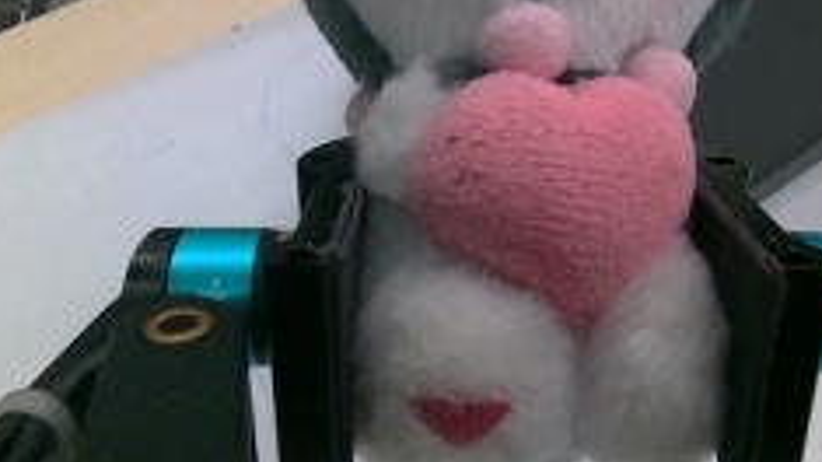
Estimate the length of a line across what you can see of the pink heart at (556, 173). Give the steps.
Actual span ≈ 2.2 cm
Opposite edges: (498, 273), (611, 79)
Span in the image = √((611 - 498)² + (273 - 79)²) = 225 px
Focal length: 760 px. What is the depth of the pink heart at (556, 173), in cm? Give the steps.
Distance = focal length · actual span / span in the image = 760 · 2.2 / 225 = 7.4 cm
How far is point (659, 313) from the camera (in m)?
0.077
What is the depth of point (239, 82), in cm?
33.9
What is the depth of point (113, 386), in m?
0.061
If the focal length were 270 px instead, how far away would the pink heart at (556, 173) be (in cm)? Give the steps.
Distance = focal length · actual span / span in the image = 270 · 2.2 / 225 = 2.6 cm
